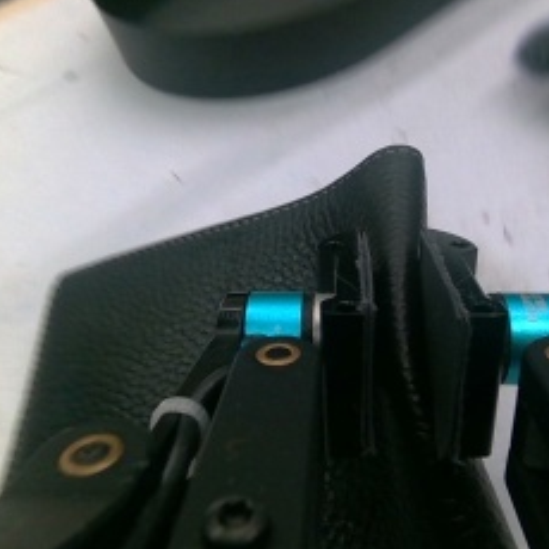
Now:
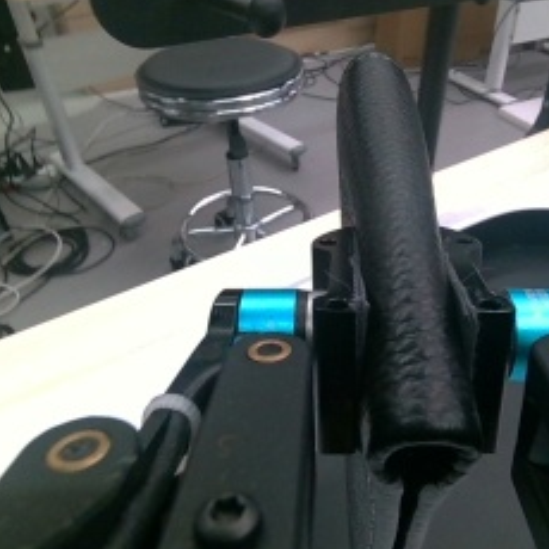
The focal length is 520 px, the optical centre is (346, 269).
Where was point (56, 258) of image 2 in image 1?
hidden
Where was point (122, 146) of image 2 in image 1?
hidden
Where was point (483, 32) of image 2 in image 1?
out of view
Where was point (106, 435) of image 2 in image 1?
on the gripper
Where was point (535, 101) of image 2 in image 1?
out of view
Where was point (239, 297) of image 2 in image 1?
on the gripper
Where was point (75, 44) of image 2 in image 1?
out of view
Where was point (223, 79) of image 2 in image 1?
out of view
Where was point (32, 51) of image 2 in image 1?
out of view
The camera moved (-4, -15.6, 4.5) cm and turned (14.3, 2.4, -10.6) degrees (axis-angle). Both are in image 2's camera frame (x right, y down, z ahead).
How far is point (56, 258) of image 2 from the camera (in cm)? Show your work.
Same point in image 1: hidden, so can't triangulate
Estimated depth ~ 130.9 cm
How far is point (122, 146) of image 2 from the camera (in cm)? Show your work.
Same point in image 1: hidden, so can't triangulate
Estimated depth ~ 180.2 cm
